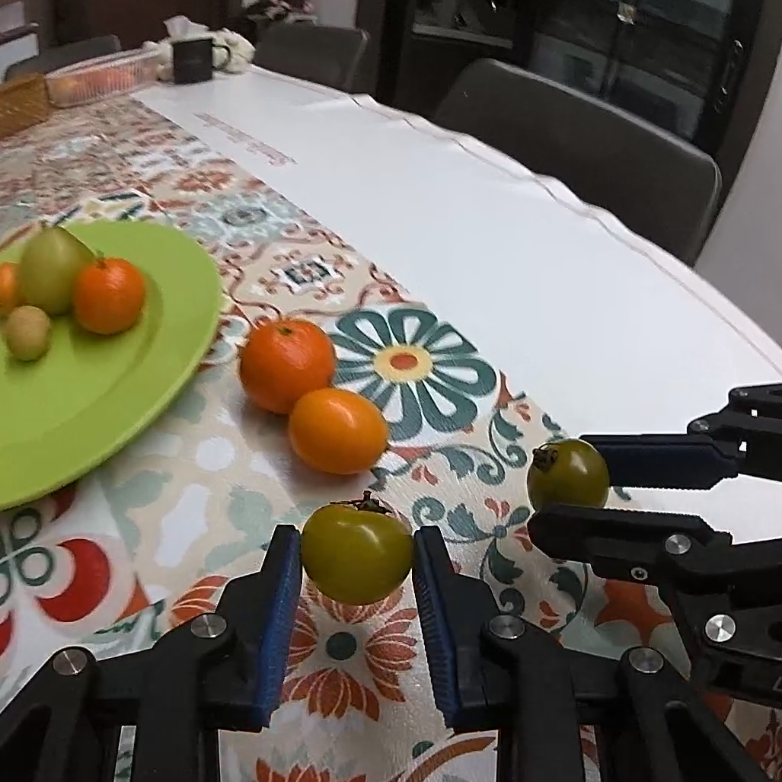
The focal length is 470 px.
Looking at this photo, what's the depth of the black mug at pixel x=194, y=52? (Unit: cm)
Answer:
64.3 cm
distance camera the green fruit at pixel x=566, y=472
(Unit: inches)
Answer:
5.2 in
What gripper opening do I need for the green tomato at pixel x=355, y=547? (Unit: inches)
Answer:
1.1 in
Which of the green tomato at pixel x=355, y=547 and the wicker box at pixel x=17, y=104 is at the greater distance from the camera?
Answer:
The wicker box
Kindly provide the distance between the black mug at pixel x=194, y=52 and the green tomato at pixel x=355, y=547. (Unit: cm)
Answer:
95.1 cm
